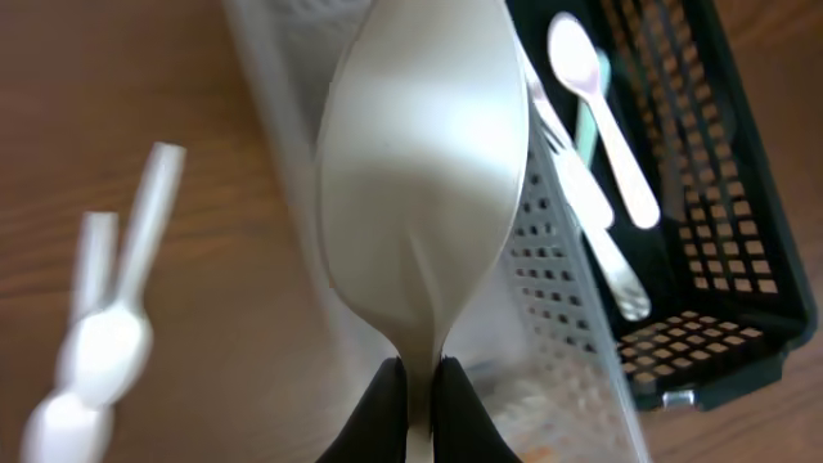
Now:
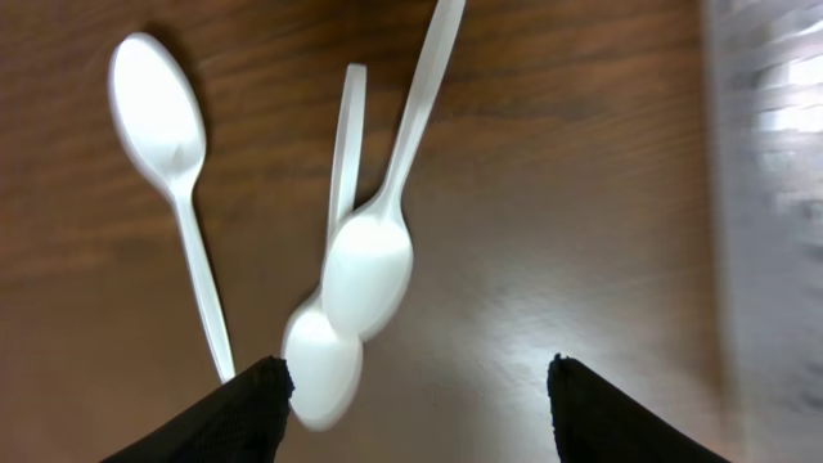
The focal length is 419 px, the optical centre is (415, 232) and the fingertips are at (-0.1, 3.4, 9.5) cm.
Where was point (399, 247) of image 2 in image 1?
[137, 328]
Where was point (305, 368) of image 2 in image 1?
[59, 445]
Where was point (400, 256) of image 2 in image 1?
[138, 336]
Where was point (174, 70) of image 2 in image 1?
out of view
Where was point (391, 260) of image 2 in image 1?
[130, 341]
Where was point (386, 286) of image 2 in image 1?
[127, 359]
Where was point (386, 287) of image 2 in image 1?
[127, 360]
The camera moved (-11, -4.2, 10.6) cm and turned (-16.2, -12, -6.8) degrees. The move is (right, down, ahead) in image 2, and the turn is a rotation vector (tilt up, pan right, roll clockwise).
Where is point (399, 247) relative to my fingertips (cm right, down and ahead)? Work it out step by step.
Match in image 1: (137, 328)
Lens distortion: small
Without the rotation = (137, 328) rotated by (16.2, 12, 6.8) degrees = (251, 179)
Parallax in x = 251 - 399 = -148 px
Pixels from centre = 251 - 415 = -164 px
Depth = (focal length * move right - pixels from centre * move ahead) / parallax = (419 * (-11) - (-164) * 10.6) / (-148) = (-4609 - (-1738.4)) / (-148) = -2870.6 / (-148) = 19.4 cm
Right of the camera = (x - centre x) * depth / focal length = (399 - 415) * 19.4 / 419 = -0.7 cm
Down from the camera = (y - centre y) * depth / focal length = (247 - 232) * 19.4 / 419 = 0.7 cm
Offset = (right, down, depth) - fingertips = (-0.7, 0.7, 19.4) - (-0.1, 3.4, 9.5) = (-0.6, -2.7, 9.9) cm
Between the fingers? no
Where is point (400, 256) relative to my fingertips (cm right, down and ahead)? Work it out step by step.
Match in image 1: (138, 336)
Lens distortion: small
Without the rotation = (138, 336) rotated by (16.2, 12, 6.8) degrees = (252, 186)
Parallax in x = 252 - 400 = -148 px
Pixels from centre = 252 - 415 = -163 px
Depth = (focal length * move right - pixels from centre * move ahead) / parallax = (419 * (-11) - (-163) * 10.6) / (-148) = (-4609 - (-1727.8)) / (-148) = -2881.2 / (-148) = 19.5 cm
Right of the camera = (x - centre x) * depth / focal length = (400 - 415) * 19.5 / 419 = -0.7 cm
Down from the camera = (y - centre y) * depth / focal length = (256 - 232) * 19.5 / 419 = 1.1 cm
Offset = (right, down, depth) - fingertips = (-0.7, 1.1, 19.5) - (-0.1, 3.4, 9.5) = (-0.6, -2.3, 10.0) cm
Between the fingers? no
